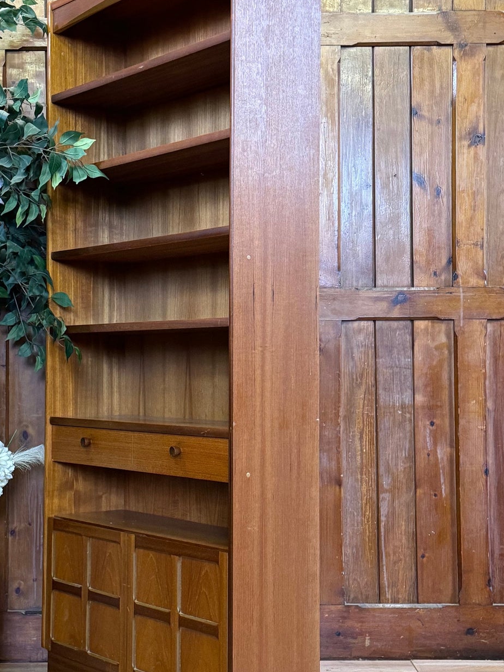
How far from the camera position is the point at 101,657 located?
10.1 feet

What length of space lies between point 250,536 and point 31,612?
1.34m

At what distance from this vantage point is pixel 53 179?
2876 mm

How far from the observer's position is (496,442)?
143 inches

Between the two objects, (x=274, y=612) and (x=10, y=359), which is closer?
(x=274, y=612)

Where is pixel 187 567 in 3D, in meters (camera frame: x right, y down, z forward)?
(-0.20, 0.72, 2.79)

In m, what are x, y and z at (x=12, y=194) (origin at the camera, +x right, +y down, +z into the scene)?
(-0.82, -0.49, 3.04)

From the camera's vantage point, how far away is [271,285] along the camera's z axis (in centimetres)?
273

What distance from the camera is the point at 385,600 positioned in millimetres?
3584

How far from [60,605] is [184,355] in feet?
3.38

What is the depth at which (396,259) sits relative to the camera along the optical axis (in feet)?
11.9

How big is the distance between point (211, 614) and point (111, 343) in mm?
1243

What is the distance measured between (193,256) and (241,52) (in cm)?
90

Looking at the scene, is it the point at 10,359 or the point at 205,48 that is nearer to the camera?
the point at 205,48

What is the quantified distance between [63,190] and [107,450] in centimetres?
99

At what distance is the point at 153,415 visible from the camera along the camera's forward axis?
11.4ft

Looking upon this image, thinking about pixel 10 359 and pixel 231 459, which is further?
pixel 10 359

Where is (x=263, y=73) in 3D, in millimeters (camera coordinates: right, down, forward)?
(35, -796, 2715)

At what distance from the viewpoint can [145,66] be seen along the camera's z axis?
2.94 m

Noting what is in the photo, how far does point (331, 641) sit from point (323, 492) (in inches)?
23.1

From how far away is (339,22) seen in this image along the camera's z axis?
11.9 ft
